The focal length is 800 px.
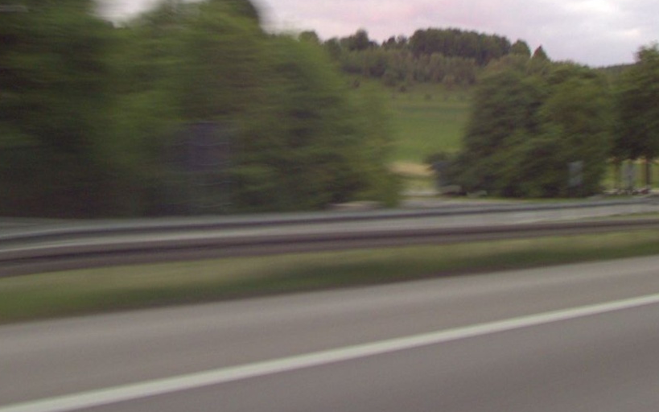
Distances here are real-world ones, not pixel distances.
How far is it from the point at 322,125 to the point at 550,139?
33653mm

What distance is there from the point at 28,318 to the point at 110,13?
22.2 metres

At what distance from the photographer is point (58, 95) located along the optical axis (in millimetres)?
25219

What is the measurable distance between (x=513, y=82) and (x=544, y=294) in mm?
67559

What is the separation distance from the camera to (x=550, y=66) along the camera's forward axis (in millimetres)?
77345

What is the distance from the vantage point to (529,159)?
68.9m

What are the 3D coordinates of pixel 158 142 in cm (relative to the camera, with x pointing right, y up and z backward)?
(-733, 265, -3394)

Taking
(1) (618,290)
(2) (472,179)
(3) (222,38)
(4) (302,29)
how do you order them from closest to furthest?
(1) (618,290)
(3) (222,38)
(4) (302,29)
(2) (472,179)

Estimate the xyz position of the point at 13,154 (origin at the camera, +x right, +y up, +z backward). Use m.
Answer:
(-10.17, 1.59, -25.43)

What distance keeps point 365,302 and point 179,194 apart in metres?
23.1

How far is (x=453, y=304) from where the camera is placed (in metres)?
9.77

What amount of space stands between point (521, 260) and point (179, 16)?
29.8 m

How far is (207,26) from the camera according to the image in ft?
116

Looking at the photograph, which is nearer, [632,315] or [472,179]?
[632,315]

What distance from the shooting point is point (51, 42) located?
26.4 m

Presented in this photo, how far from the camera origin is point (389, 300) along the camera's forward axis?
10.1 m

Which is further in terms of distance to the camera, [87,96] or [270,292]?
[87,96]

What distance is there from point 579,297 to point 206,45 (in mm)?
28593

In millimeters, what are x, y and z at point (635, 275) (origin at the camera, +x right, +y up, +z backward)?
(4997, -1085, -13199)

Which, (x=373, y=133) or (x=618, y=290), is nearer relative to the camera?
(x=618, y=290)

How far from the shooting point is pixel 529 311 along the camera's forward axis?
367 inches

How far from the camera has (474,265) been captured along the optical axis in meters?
13.9

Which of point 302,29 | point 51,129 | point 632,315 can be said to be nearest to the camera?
point 632,315
